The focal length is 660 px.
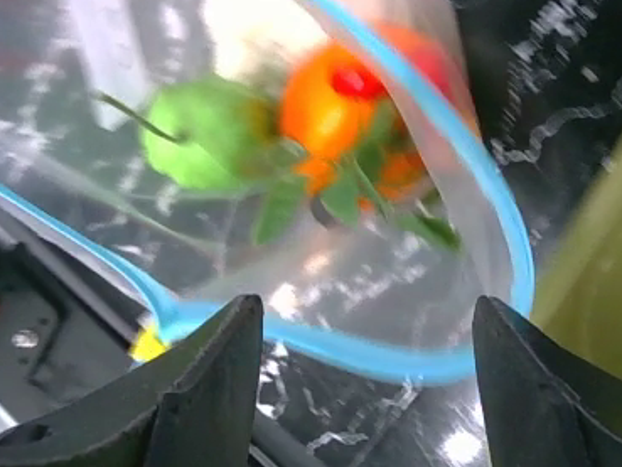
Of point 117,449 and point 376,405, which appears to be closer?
point 117,449

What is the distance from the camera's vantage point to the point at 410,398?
15.70 inches

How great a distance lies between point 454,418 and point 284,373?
0.115 m

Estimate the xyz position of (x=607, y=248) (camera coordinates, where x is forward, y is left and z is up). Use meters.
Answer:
(0.319, -0.149, -0.008)

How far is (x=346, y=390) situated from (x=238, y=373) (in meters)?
0.304

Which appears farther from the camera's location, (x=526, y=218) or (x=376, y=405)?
(x=376, y=405)

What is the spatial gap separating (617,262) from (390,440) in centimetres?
17.9

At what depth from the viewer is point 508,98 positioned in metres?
0.354

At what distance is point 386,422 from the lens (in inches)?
16.05

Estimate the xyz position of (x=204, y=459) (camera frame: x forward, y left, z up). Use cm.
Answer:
(10.0, 1.6, -3.4)

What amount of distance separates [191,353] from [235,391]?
1.6cm

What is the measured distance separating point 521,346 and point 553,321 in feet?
0.813

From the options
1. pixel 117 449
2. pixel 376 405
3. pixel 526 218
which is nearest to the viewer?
pixel 117 449

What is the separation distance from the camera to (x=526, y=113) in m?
0.350

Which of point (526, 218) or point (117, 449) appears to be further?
point (526, 218)

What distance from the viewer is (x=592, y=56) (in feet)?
1.088

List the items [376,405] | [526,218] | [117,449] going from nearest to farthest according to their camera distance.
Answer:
[117,449] < [526,218] < [376,405]

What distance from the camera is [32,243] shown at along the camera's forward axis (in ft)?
1.709

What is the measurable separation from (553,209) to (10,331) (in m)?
0.420

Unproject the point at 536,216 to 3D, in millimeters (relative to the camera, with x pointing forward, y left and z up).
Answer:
(354, -125, 9)

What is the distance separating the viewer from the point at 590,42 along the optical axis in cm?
33.1

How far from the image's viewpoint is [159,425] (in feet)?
0.271

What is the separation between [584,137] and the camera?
0.338m
